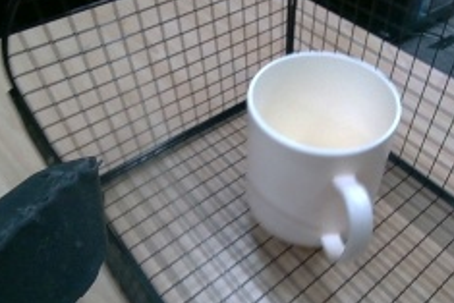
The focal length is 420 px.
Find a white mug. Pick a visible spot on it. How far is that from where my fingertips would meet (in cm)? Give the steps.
Where the fingertips would meet: pixel (304, 176), depth ≈ 11.2 cm
White mug: pixel (321, 99), depth ≈ 26.9 cm
Forward = object depth - fingertip depth = 26.9 - 11.2 = 15.7 cm
Right of the fingertips ≈ 2.4 cm
Down from the fingertips ≈ -3.8 cm
Distance = √(forward² + right² + down²) = √(15.7² + 2.4² + (-3.8)²) = 16.3 cm
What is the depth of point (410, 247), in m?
0.266
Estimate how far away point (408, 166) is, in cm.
30.7
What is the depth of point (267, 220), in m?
0.248
